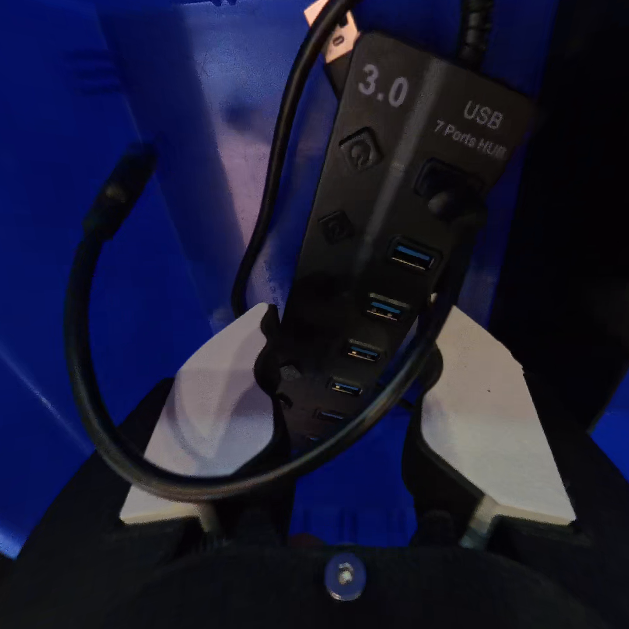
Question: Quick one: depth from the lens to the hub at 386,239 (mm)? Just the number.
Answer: 109

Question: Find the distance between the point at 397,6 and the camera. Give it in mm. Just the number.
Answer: 101

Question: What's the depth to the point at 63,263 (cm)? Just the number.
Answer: 9.9

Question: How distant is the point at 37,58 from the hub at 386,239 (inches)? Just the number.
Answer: 3.8

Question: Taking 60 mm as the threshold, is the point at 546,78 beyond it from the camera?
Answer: yes

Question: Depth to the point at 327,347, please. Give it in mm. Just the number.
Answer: 132

